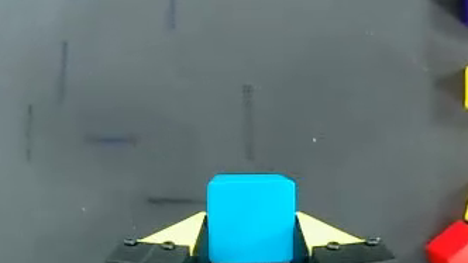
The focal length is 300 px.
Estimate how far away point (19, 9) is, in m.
0.20
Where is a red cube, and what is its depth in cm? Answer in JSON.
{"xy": [457, 252], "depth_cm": 12.4}
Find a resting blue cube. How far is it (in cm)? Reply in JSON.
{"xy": [251, 207], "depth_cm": 9.9}
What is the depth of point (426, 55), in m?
0.17
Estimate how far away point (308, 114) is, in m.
0.17
